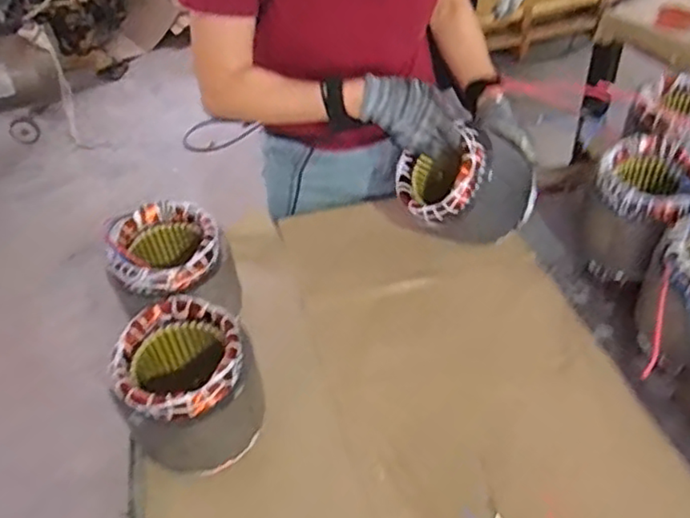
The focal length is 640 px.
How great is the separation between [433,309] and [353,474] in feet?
0.87

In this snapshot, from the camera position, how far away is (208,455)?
2.411 feet

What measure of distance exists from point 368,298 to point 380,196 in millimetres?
231

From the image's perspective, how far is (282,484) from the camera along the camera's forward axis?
0.75 meters

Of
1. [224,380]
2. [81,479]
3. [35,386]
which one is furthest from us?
[35,386]

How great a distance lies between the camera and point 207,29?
86.9cm

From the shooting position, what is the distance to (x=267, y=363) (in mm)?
879

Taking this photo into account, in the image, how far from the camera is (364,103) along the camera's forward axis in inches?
33.60

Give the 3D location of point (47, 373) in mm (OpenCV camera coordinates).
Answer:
(-920, 353, 1984)

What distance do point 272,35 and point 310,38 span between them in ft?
0.17

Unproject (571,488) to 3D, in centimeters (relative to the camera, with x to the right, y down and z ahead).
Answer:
(25.5, 25.8, 71.7)

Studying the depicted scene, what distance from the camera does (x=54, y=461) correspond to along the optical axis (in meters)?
1.76

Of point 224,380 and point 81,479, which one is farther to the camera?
point 81,479

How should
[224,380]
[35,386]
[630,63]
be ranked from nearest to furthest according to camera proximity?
[224,380], [630,63], [35,386]

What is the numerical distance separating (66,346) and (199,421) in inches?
61.19

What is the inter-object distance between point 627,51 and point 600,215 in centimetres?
82.1

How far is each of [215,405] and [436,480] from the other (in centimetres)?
26.6

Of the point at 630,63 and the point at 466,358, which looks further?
the point at 630,63

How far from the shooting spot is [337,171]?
1.05 metres

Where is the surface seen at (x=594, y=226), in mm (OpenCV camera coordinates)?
(345, -45, 882)

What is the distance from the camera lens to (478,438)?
0.77 meters

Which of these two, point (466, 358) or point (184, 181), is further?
point (184, 181)

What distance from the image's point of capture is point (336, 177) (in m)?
1.06
